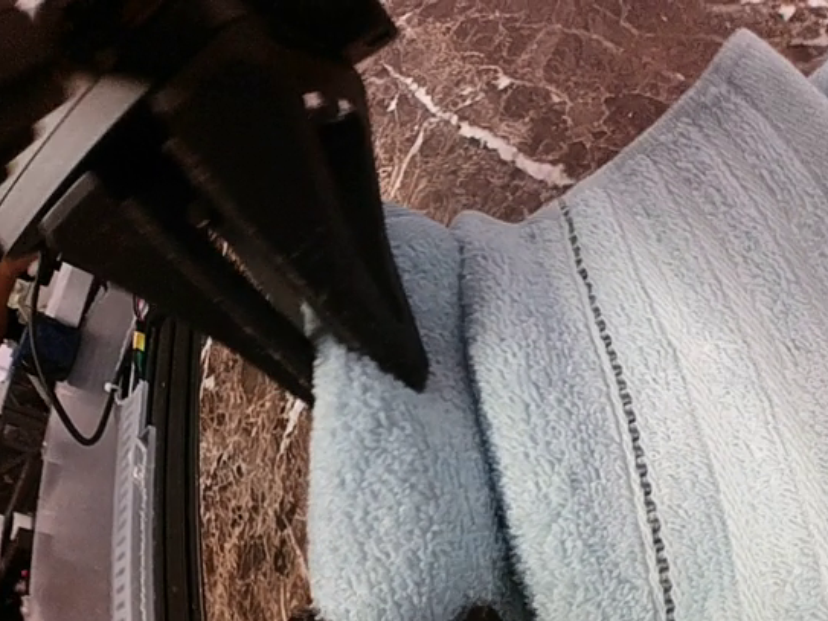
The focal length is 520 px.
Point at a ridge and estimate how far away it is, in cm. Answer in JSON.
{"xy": [391, 519], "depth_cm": 8.6}
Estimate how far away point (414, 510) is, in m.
0.088
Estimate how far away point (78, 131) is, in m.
0.072
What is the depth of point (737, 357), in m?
0.080
